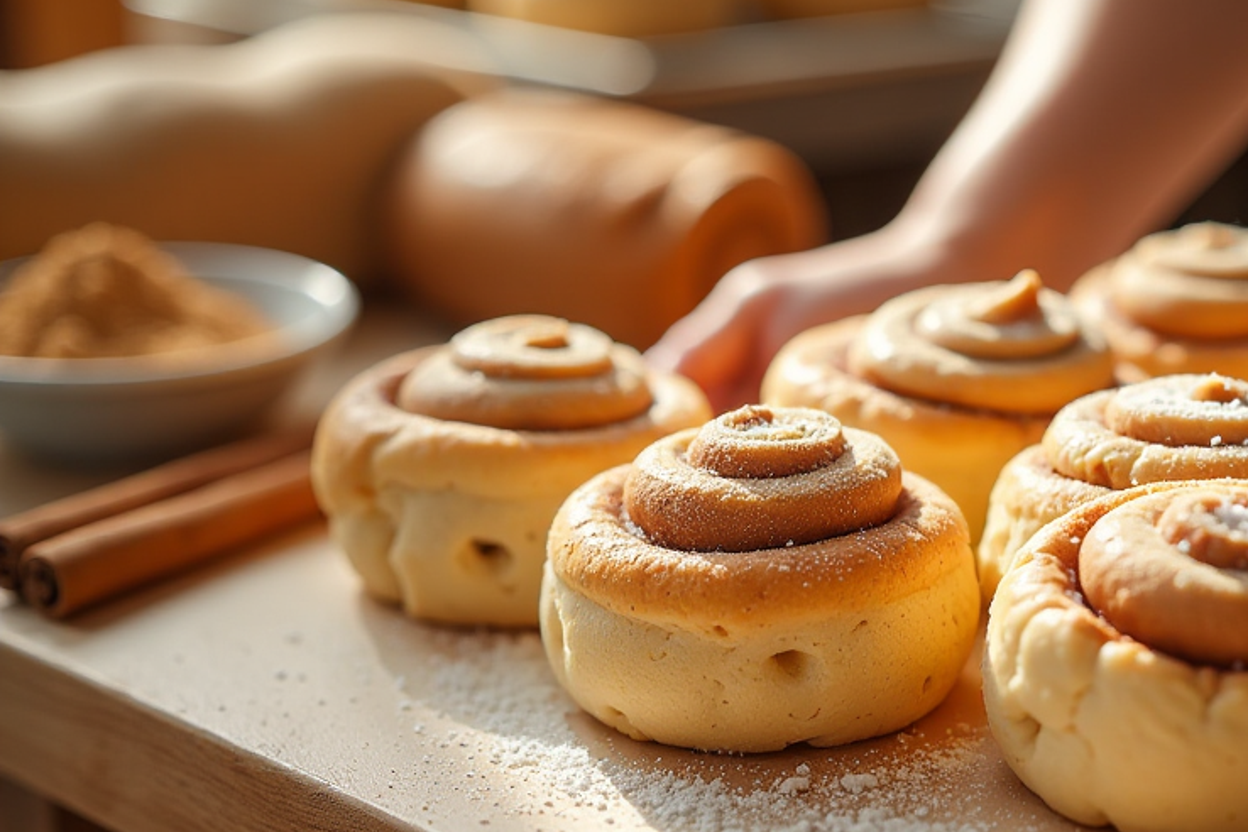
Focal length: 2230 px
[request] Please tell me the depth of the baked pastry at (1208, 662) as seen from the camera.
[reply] Estimated at 38.7 centimetres.
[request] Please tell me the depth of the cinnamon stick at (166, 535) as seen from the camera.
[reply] Estimated at 51.0 centimetres.
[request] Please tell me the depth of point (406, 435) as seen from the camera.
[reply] Estimated at 47.8 centimetres.
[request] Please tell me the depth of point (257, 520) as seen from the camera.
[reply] Estimated at 53.2 centimetres.
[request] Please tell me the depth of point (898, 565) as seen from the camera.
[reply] Estimated at 42.6 centimetres.
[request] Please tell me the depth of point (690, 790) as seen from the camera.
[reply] Estimated at 41.7 centimetres.
